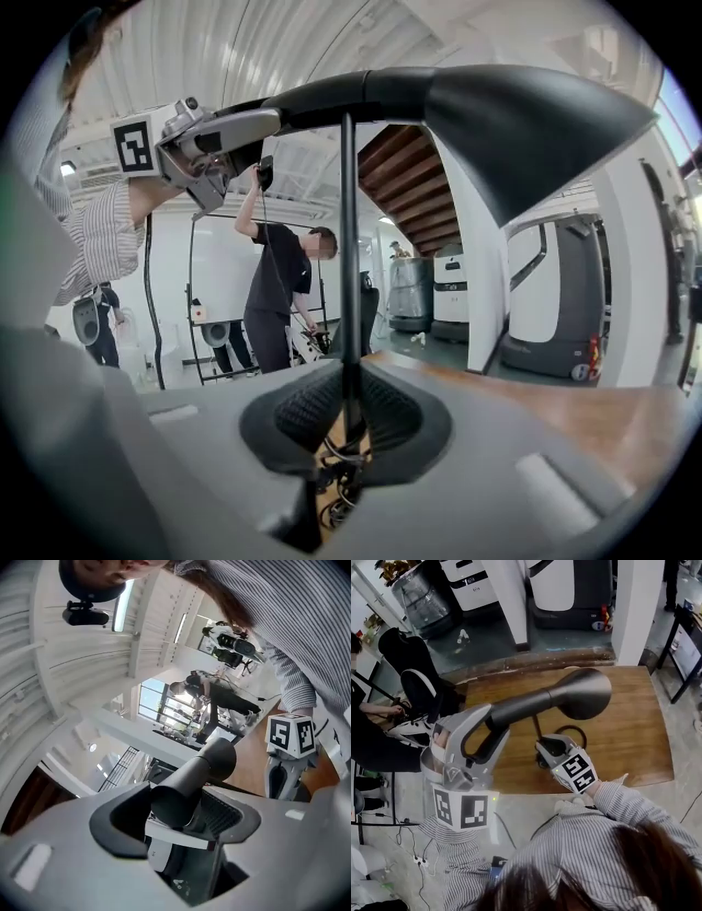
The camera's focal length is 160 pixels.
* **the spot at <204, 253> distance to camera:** 106 cm
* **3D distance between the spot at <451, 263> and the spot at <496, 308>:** 64 cm
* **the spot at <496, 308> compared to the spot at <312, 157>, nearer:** the spot at <496, 308>
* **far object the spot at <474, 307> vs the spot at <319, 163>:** the spot at <319, 163>
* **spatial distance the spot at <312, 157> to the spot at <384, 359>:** 258 cm
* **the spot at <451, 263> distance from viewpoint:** 160 cm
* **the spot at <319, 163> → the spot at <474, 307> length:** 260 cm
